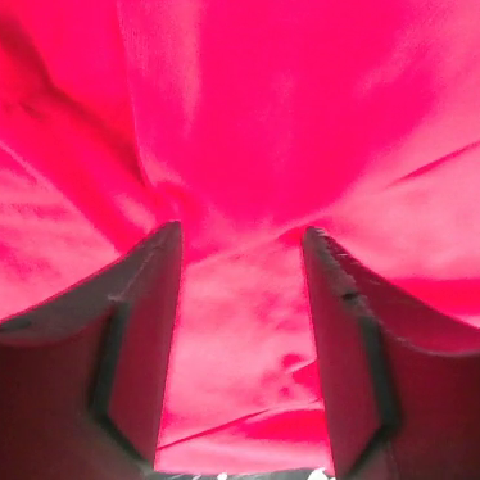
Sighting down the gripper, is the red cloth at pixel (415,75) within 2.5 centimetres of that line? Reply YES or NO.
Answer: NO.
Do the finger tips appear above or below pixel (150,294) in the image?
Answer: Above.
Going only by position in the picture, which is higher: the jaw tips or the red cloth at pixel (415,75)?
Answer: The red cloth at pixel (415,75).
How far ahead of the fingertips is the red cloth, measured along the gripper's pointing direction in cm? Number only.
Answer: 4.9
